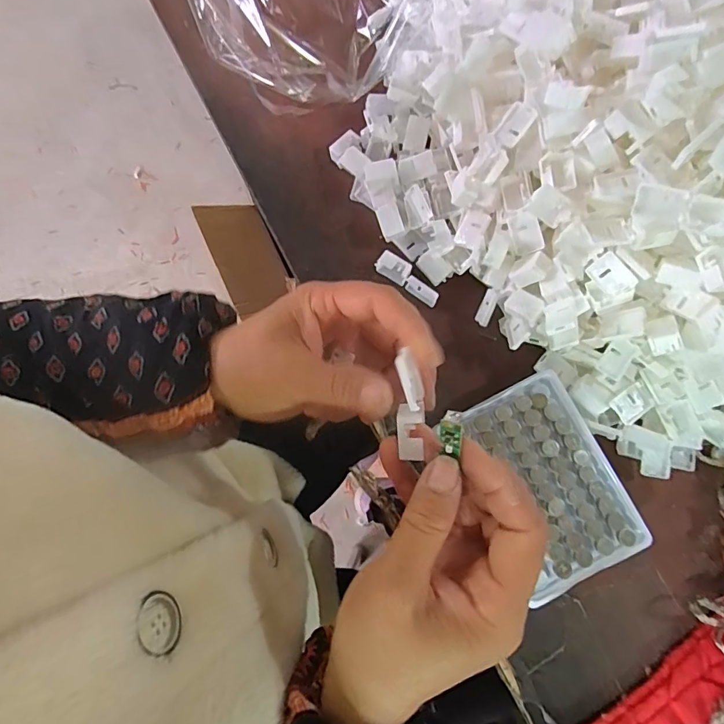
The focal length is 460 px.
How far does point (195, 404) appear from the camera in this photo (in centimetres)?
25.3

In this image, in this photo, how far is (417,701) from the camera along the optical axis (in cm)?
19.9

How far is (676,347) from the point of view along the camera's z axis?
0.279m

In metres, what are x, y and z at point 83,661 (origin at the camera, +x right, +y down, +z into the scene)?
(-0.095, 0.102, 0.159)

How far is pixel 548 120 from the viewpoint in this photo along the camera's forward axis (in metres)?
0.285

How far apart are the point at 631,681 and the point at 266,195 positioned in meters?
0.452

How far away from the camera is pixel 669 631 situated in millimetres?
320

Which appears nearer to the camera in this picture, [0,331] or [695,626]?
[0,331]

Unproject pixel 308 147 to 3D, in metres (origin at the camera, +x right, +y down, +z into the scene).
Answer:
(-0.045, -0.179, 0.385)

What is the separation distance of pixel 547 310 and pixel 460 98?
0.165 m

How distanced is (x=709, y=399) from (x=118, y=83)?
1505 millimetres

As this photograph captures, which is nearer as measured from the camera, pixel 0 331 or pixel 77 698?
pixel 77 698

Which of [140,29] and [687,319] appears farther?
[140,29]

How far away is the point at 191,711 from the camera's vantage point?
0.179m

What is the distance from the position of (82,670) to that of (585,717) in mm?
318

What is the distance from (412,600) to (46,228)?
4.472ft

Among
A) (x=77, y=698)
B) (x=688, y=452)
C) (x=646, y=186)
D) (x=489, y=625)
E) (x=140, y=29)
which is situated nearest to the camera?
(x=77, y=698)

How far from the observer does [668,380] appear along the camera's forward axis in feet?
1.034

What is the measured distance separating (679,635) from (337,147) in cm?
44.2

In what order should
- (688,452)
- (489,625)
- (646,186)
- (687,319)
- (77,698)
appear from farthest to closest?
(688,452)
(687,319)
(646,186)
(489,625)
(77,698)

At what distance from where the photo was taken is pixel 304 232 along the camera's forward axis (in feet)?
1.272

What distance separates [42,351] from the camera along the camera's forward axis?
276 mm

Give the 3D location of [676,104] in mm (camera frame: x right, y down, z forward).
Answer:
(179, -147, 260)
